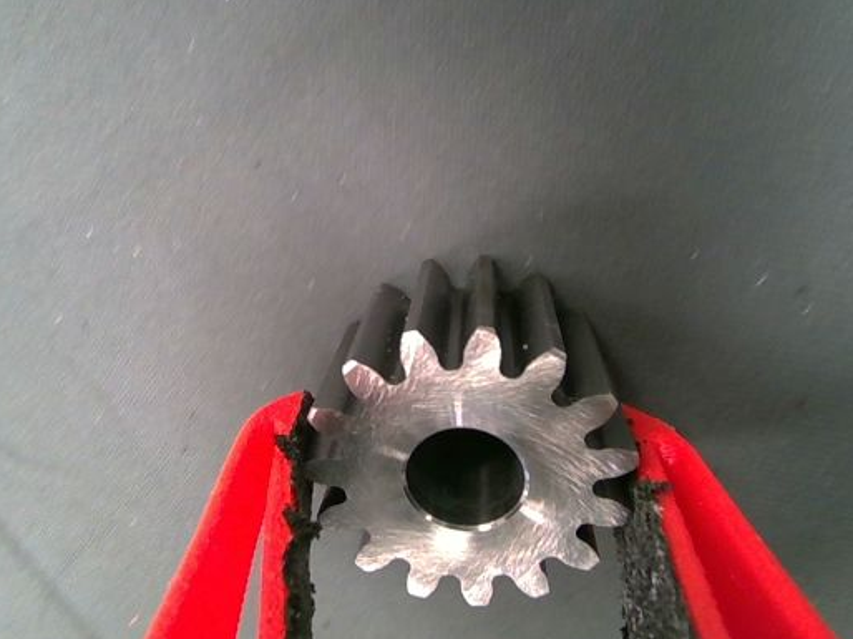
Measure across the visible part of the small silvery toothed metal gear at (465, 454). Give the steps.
Real size ≈ 4.7 cm
Opposite edges: (375, 296), (544, 593)
Size in the image = √((544 - 375)² + (593 - 296)²) = 342 px
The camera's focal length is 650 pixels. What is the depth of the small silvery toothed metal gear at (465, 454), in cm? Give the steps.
Depth = focal length × real size / size in the image = 650 × 4.7 / 342 = 8.9 cm
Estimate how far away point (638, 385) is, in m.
0.097
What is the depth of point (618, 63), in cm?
8.2
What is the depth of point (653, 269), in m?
0.091
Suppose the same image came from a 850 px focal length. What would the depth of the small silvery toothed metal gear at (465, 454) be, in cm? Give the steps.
Depth = focal length × real size / size in the image = 850 × 4.7 / 342 = 11.7 cm
